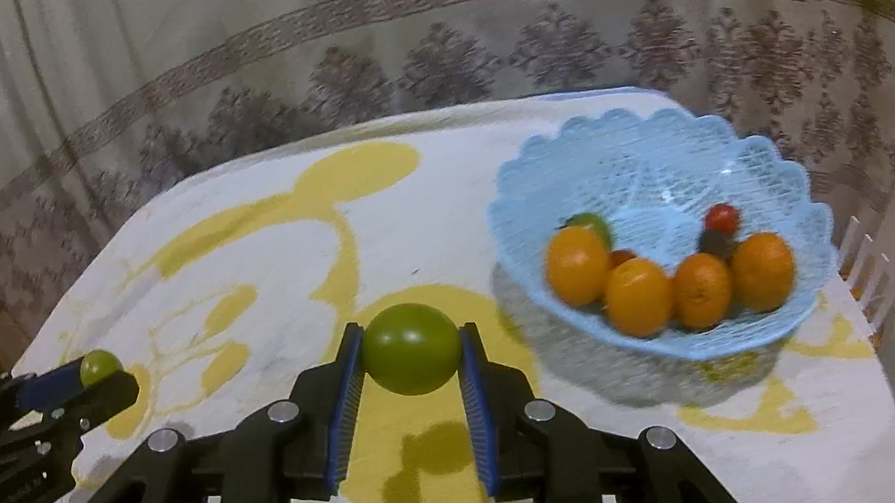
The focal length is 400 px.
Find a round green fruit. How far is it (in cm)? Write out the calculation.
Pixel: (410, 345)
Edge pixels: (411, 303), (411, 395)
Span in pixels = 395 - 303 = 92 px
Physical span ~ 2.7 cm
Distance from the camera = focal length * physical span / span in pixels = 400 * 2.7 / 92 = 11.7 cm
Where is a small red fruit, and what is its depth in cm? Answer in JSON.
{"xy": [723, 218], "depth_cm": 20.0}
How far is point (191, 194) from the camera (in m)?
0.514
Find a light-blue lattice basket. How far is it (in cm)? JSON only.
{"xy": [654, 173], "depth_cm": 26.3}
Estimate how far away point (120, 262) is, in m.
0.428
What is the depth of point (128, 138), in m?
0.565
